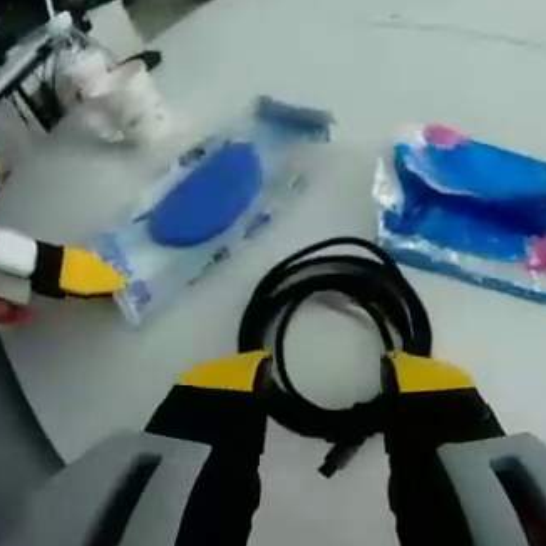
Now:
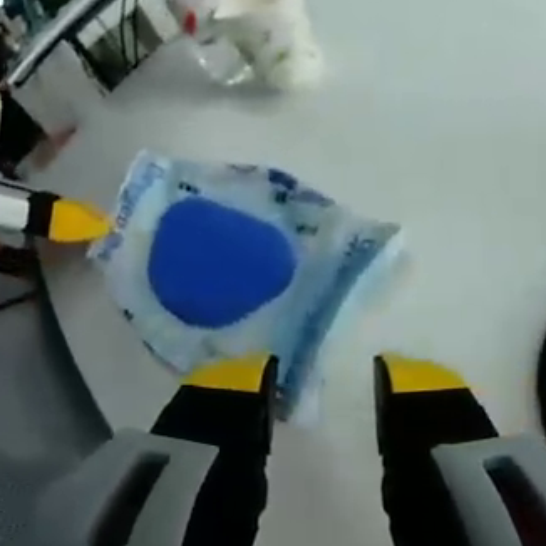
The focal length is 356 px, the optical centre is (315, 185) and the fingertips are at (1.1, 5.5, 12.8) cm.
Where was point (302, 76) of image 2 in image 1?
[153, 134]
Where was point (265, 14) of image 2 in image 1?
[120, 92]
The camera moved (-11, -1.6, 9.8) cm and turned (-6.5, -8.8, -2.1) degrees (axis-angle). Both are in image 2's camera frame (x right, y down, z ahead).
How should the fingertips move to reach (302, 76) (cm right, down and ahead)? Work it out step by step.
Same point in image 1: (153, 134)
Lens distortion: too large to triangulate
Depth by eye ≈ 27.8 cm
Right of the camera ≈ -1.1 cm
Down from the camera ≈ -8.8 cm
Offset = (right, down, depth) − fingertips = (-1.1, -8.8, 27.8) − (1.1, 5.5, 12.8) = (-2.2, -14.3, 15.0) cm
If I closed now, would that point be between the fingertips? no
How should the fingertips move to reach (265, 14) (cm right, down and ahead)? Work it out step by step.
Same point in image 1: (120, 92)
Lens distortion: too large to triangulate
Depth by eye ≈ 22.6 cm
Right of the camera ≈ -3.5 cm
Down from the camera ≈ -12.0 cm
Offset = (right, down, depth) − fingertips = (-3.5, -12.0, 22.6) − (1.1, 5.5, 12.8) = (-4.6, -17.5, 9.8) cm
If I closed now, would that point be between the fingertips? no
